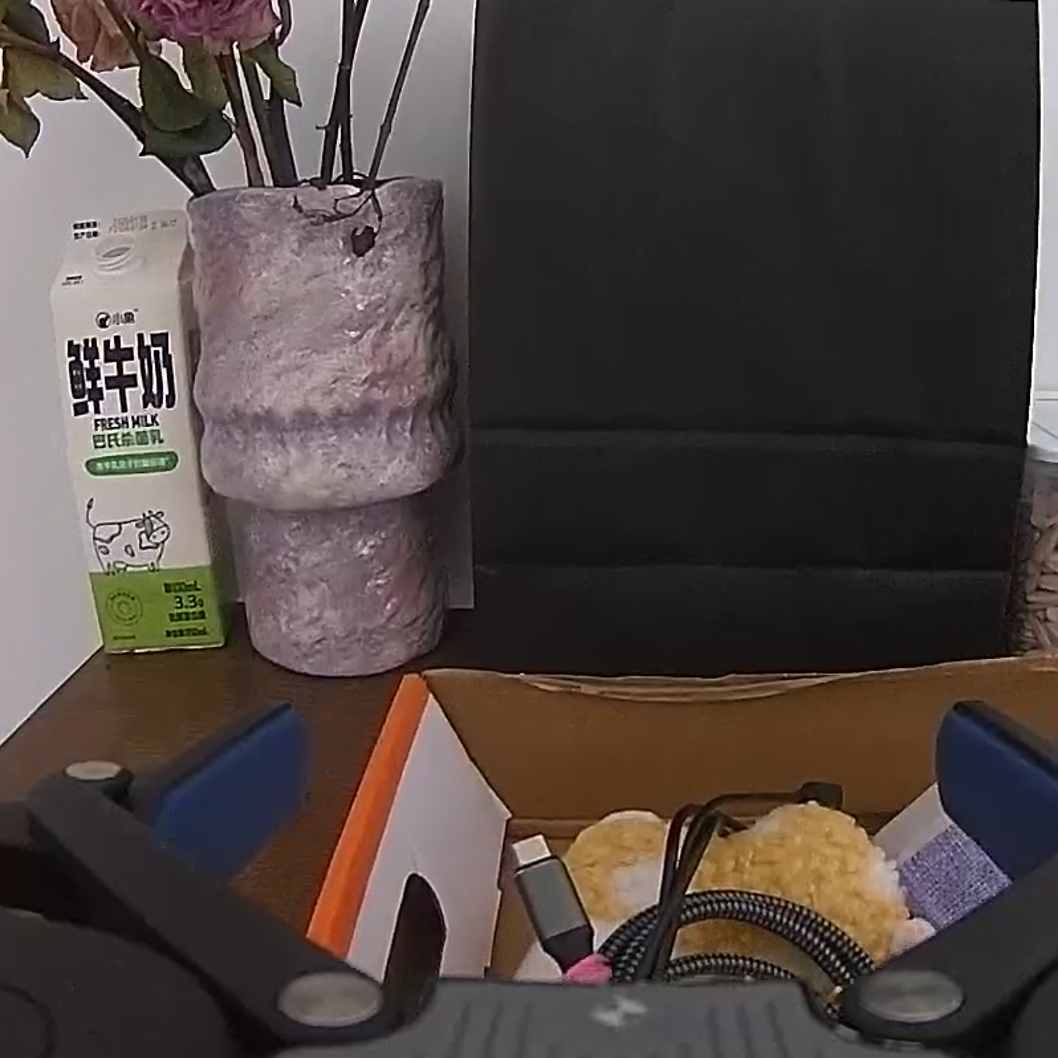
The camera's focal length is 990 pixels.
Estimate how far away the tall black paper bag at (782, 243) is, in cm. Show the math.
Physical size: about 24.7 cm
Edges: (470, 241), (1035, 245)
Size in pixels = sqrt((1035 - 470)^2 + (245 - 241)^2) = 565 px
Distance from the camera = focal length * physical size / size in pixels = 990 * 24.7 / 565 = 43.3 cm
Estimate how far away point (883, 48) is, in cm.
38.9
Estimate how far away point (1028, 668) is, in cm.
33.7
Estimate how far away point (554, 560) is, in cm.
45.4
